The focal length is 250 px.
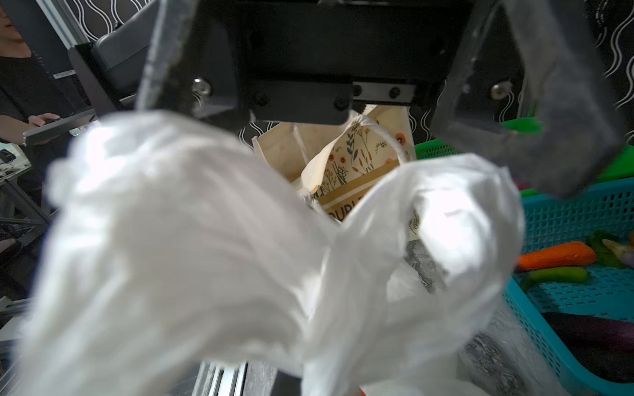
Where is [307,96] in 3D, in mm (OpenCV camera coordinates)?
(-5, -46, 118)

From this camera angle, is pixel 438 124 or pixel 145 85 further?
pixel 438 124

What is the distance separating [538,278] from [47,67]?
1.205 m

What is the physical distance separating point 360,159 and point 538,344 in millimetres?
349

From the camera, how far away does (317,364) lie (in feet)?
0.225

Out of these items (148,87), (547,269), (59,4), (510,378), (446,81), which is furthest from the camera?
(59,4)

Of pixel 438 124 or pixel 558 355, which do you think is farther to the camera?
pixel 558 355

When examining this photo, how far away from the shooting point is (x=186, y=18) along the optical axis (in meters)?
0.059

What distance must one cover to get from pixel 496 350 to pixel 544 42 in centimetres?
43.9

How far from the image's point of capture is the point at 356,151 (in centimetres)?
46.5

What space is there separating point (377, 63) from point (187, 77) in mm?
85

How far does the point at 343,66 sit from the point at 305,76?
0.018 metres

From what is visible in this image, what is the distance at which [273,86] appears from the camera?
4.54 inches

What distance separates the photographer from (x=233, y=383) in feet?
1.339

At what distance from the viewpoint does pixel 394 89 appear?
12.1 cm

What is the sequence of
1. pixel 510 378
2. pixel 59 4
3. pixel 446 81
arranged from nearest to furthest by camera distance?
pixel 446 81 < pixel 510 378 < pixel 59 4

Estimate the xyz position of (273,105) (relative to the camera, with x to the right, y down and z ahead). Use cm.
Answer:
(-2.2, -4.3, 12.1)

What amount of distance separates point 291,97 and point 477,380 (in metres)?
0.425

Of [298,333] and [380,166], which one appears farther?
[380,166]

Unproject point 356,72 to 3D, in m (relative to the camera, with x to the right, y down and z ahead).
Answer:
(0.018, -0.055, 0.115)

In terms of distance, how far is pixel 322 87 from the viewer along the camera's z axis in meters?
0.115

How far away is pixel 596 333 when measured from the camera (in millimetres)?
330

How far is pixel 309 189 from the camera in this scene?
1.414 ft
